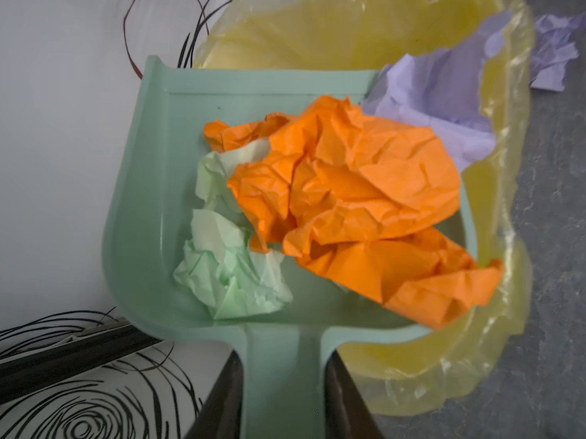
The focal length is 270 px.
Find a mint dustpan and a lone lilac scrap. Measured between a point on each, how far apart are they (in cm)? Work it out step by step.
Mint dustpan: at (155, 171), depth ≈ 13.3 cm
Lone lilac scrap: at (556, 48), depth ≈ 31.0 cm
Difference in the image plane ≈ 41.5 cm
Depth difference = 31.0 - 13.3 = 17.7 cm
Straight-line distance = √(difference in the image plane² + depth difference²) = √(41.5² + 17.7²) = 45.1 cm
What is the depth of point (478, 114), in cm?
10.4
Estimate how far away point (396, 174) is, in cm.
8.8
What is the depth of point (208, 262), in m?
0.12
